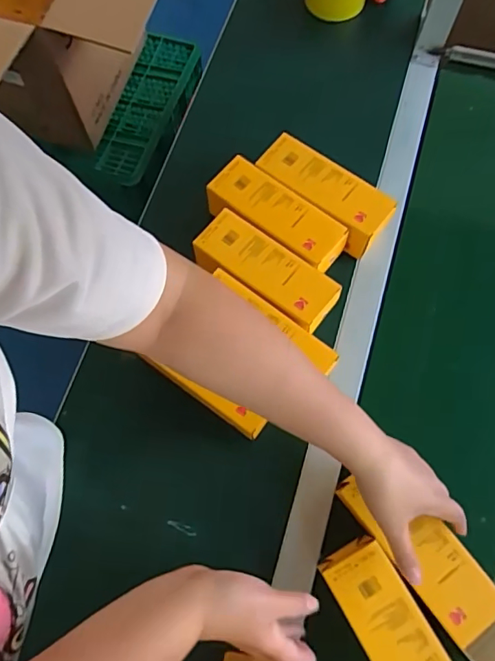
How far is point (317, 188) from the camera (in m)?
0.623
